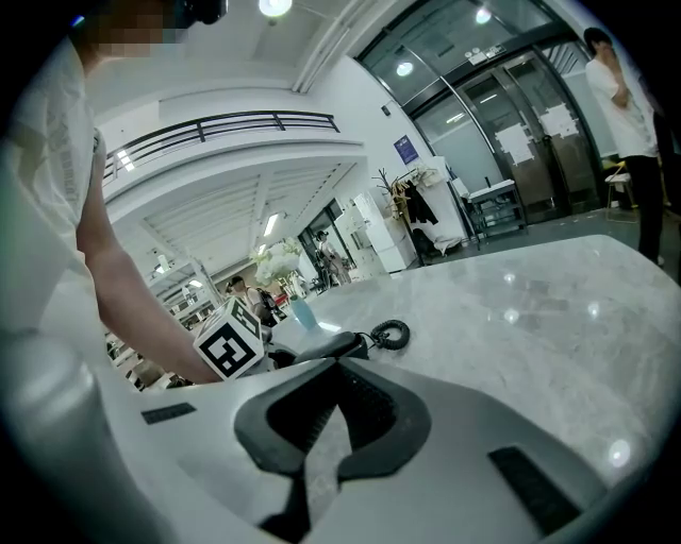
The 3D distance between the point at 466,282 and the point at 243,227 comes to 402 cm.
From the lens, the point at 416,244 is about 230 cm away.
The z-distance from the camera to the point at 466,282 is 30 cm.
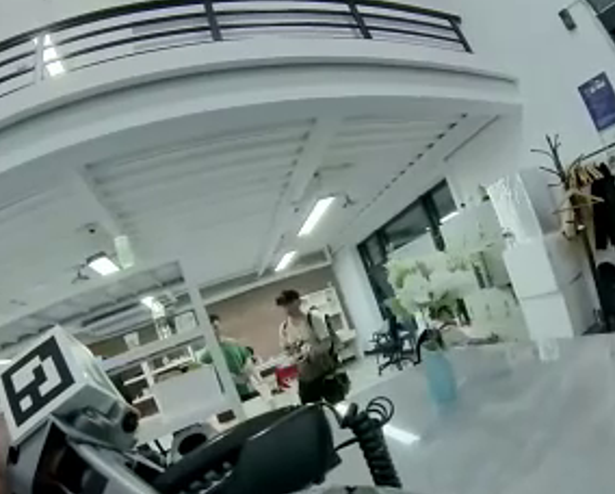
The 3D distance between the point at 384,189 and the point at 237,239 comes to 199 cm.
From the lens, the point at 237,239 is about 422 cm away.
The z-distance from the camera to the point at 425,261 is 48 cm.
